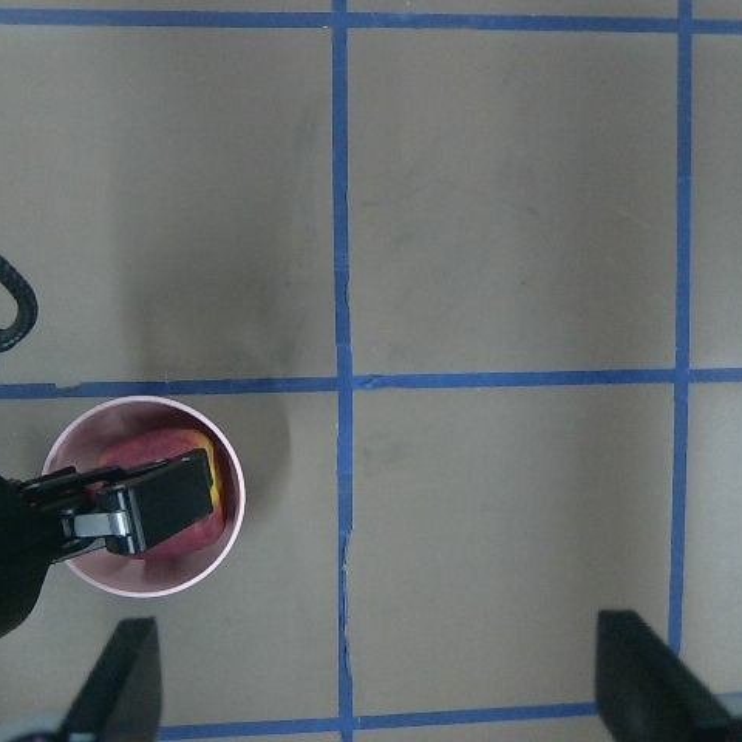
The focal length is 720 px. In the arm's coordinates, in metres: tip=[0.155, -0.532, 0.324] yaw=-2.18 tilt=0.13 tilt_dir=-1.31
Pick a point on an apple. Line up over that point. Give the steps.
Apple: at (150, 447)
Going straight down, the gripper lands at: (303, 457)
Error right in the picture ≈ -0.092 m
Error up in the picture ≈ 0.015 m
Picture right, in the arm's axes = (cos(yaw), sin(yaw)) = (cos(-2.18), sin(-2.18)) = (-0.572, -0.820)
Picture up, in the arm's axes = (-sin(yaw), cos(yaw)) = (0.820, -0.572)
Move = error right × picture right + error up × picture up = -0.092 × (-0.572, -0.820) + 0.015 × (0.820, -0.572) = (0.065, 0.067) m
Target = tip + move = (0.155, -0.532) + (0.065, 0.067) = (0.220, -0.465) m
Length of the move = √(0.065² + 0.067²) = 0.093 m
Lined up before moving (within 0.02 m)? 0.093 ≥ 0.02, so no
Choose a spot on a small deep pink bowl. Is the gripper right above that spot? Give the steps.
Small deep pink bowl: at (116, 421)
Going straight down, the gripper lands at: (303, 457)
Error right in the picture ≈ -0.114 m
Error up in the picture ≈ 0.030 m
Picture right, in the arm's axes = (cos(yaw), sin(yaw)) = (cos(-2.18), sin(-2.18)) = (-0.572, -0.820)
Picture up, in the arm's axes = (-sin(yaw), cos(yaw)) = (0.820, -0.572)
Move = error right × picture right + error up × picture up = -0.114 × (-0.572, -0.820) + 0.030 × (0.820, -0.572) = (0.090, 0.076) m
Target = tip + move = (0.155, -0.532) + (0.090, 0.076) = (0.245, -0.456) m
Length of the move = √(0.090² + 0.076²) = 0.118 m
Lined up (within 0.02 m)? 0.118 ≥ 0.02, so no
